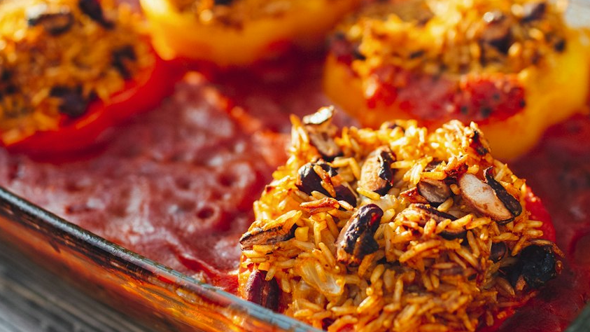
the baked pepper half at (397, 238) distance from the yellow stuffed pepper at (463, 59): 10.1cm
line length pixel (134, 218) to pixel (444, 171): 11.8cm
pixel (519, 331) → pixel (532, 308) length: 0.9cm
